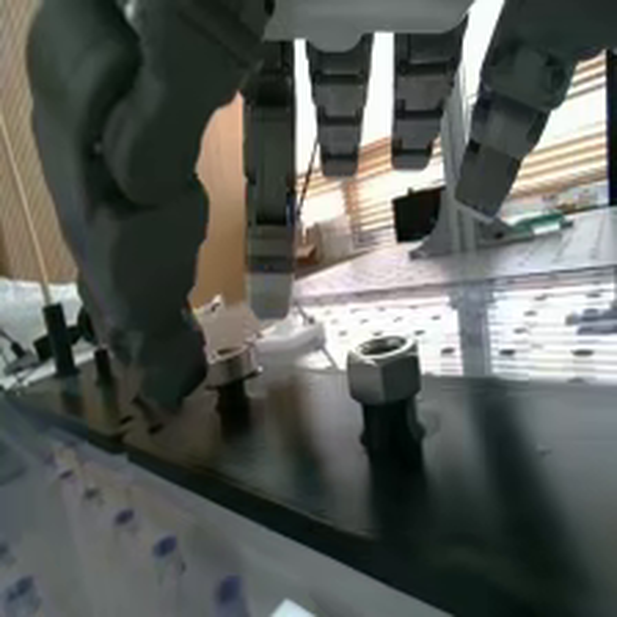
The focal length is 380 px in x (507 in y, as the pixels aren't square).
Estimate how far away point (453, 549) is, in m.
0.064
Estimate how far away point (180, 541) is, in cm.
9.6
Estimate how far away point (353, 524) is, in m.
0.075
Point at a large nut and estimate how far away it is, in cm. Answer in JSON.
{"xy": [384, 370], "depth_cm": 9.2}
